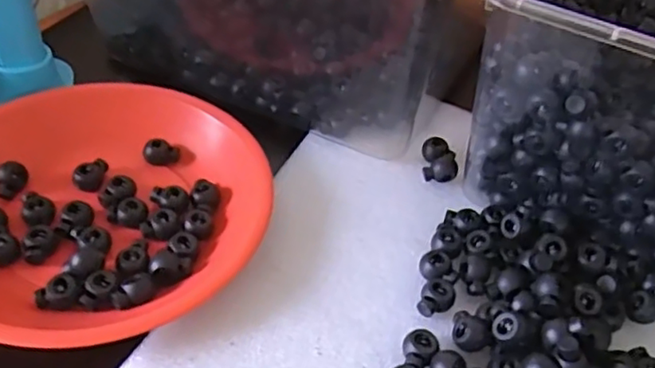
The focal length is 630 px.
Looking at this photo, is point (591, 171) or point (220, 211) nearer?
point (591, 171)

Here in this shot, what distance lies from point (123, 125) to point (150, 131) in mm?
18

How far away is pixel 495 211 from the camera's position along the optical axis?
0.377 m

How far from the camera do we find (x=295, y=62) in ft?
1.486

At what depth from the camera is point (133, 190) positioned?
0.375 meters

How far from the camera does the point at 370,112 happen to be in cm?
43.4

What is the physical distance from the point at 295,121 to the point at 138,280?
0.160m

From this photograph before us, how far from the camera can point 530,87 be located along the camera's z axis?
1.065ft

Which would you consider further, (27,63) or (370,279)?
(27,63)

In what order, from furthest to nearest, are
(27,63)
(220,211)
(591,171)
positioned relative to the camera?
(27,63) > (220,211) > (591,171)

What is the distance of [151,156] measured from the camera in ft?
1.313

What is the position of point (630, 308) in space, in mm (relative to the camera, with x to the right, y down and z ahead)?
(163, 67, 337)

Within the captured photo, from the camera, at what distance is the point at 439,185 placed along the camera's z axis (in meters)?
0.402

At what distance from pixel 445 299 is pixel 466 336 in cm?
2.5

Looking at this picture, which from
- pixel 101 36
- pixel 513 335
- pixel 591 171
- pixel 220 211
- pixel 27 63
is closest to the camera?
pixel 513 335

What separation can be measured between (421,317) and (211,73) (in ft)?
0.754

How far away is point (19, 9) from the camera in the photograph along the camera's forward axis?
39.2 cm

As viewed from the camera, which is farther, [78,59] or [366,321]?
[78,59]

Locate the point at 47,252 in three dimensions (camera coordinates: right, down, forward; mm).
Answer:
(-152, 37, 338)

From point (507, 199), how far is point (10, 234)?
11.23 inches

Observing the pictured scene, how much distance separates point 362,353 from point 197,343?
81mm

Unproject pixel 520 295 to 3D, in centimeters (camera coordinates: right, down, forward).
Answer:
(10.1, 5.9, 32.8)

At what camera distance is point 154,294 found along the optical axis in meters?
0.325
